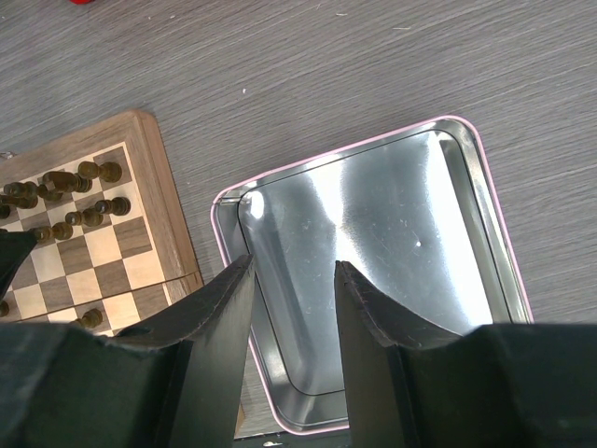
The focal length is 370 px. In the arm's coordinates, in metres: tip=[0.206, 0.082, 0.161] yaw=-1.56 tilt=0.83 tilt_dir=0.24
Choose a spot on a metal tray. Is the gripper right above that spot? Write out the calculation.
Metal tray: pixel (401, 204)
Where the gripper would land: (340, 234)
Error right in the image ≈ 0.046 m
Error up in the image ≈ 0.025 m
Image right, in the arm's axes = (cos(yaw), sin(yaw)) = (cos(-1.56), sin(-1.56)) = (0.011, -1.000)
Image up, in the arm's axes = (-sin(yaw), cos(yaw)) = (1.000, 0.011)
Move = error right · image right + error up · image up = 0.046 · (0.011, -1.000) + 0.025 · (1.000, 0.011) = (0.026, -0.046) m
Target = tip + move = (0.206, 0.082) + (0.026, -0.046) = (0.232, 0.036) m
Distance to move = √(0.026² + (-0.046)²) = 0.053 m
Lined up (within 0.02 m)? 0.053 ≥ 0.02, so no
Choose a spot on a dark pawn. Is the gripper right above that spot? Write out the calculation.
Dark pawn: pixel (118, 205)
Where the gripper would land: (340, 234)
Error right in the image ≈ -0.179 m
Error up in the image ≈ 0.021 m
Image right, in the arm's axes = (cos(yaw), sin(yaw)) = (cos(-1.56), sin(-1.56)) = (0.011, -1.000)
Image up, in the arm's axes = (-sin(yaw), cos(yaw)) = (1.000, 0.011)
Move = error right · image right + error up · image up = -0.179 · (0.011, -1.000) + 0.021 · (1.000, 0.011) = (0.019, 0.179) m
Target = tip + move = (0.206, 0.082) + (0.019, 0.179) = (0.225, 0.261) m
Distance to move = √(0.019² + 0.179²) = 0.180 m
Lined up (within 0.02 m)? 0.180 ≥ 0.02, so no
